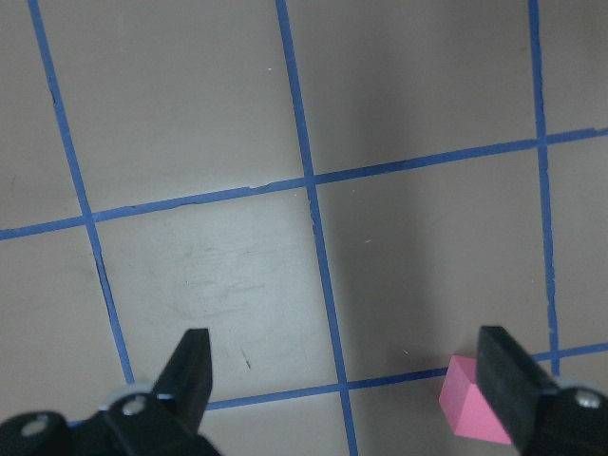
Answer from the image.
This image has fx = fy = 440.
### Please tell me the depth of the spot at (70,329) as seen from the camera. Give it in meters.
0.490 m

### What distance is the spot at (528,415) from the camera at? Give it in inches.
4.3 in

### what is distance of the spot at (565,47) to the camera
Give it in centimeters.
43.2 cm

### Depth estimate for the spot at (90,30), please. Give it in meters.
0.430 m

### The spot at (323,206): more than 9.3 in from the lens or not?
yes

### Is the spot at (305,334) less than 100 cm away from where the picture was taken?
yes

